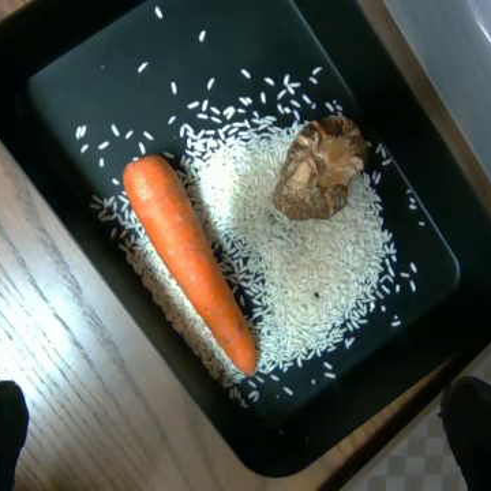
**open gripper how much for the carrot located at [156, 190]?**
Close to 2.3 cm.

